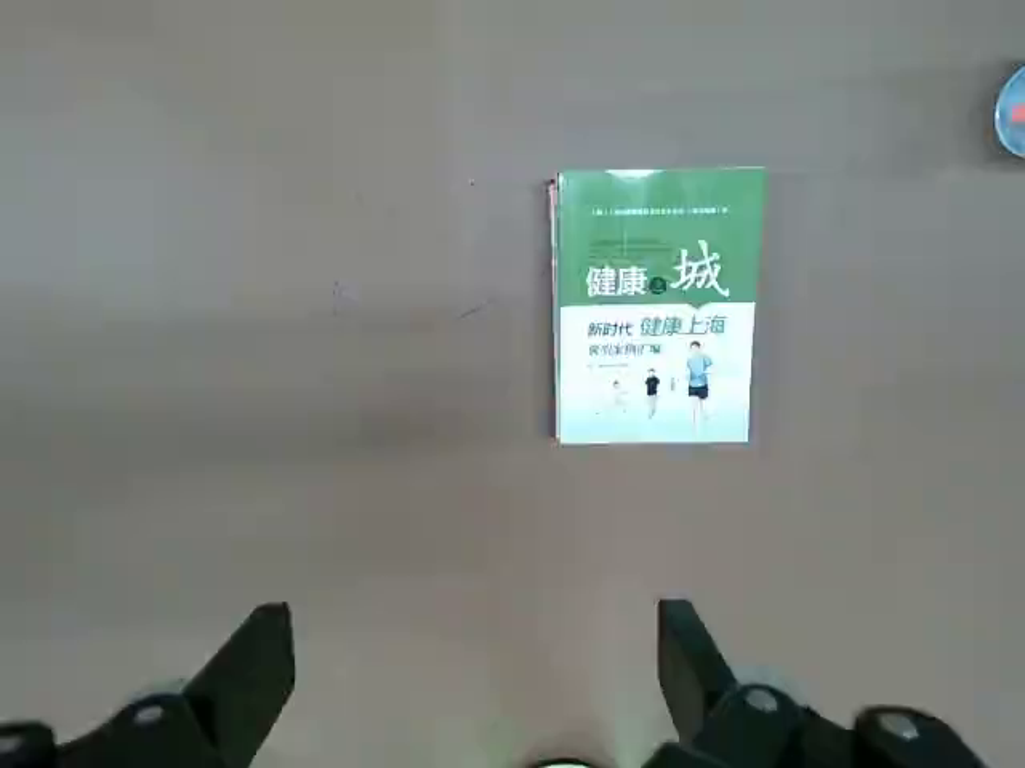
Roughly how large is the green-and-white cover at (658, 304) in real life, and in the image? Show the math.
Physical size ≈ 23.7 cm
Edge pixels: (658, 172), (658, 442)
Apparent size = 442 - 172 = 270 px
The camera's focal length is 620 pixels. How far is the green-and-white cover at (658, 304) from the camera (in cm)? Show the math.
Distance = focal length * physical size / apparent size = 620 * 23.7 / 270 = 54.4 cm
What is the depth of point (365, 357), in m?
0.593
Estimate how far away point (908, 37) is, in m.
0.531
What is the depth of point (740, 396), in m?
0.562
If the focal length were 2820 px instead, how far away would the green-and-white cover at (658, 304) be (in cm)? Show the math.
Distance = focal length * physical size / apparent size = 2820 * 23.7 / 270 = 247.5 cm
